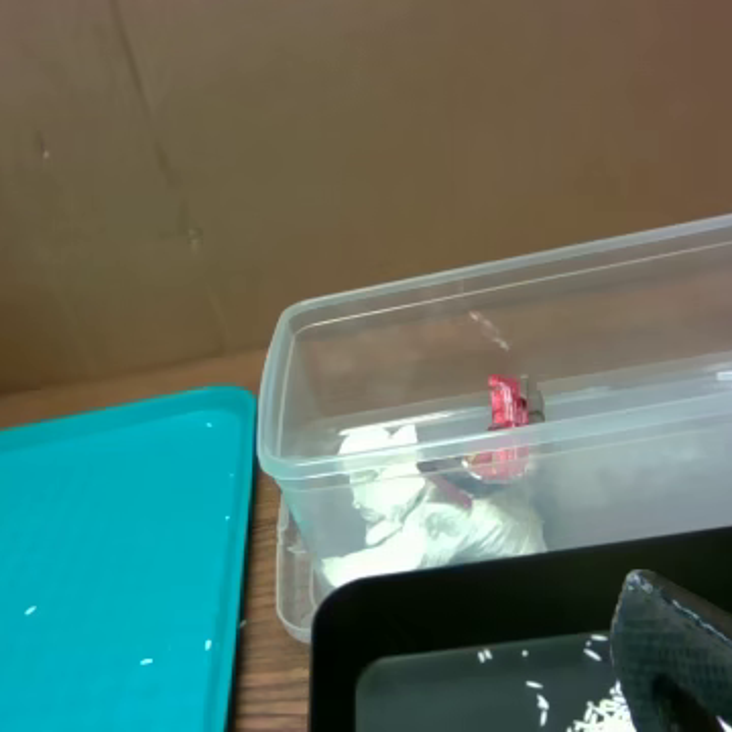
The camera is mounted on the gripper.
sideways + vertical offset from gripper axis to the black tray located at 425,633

2.2 inches to the right and 6.2 inches down

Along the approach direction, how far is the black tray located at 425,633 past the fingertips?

around 5.6 inches

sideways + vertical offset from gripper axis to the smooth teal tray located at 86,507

5.9 inches to the left and 8.4 inches down

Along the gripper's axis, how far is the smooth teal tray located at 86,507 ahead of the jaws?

around 12.1 inches

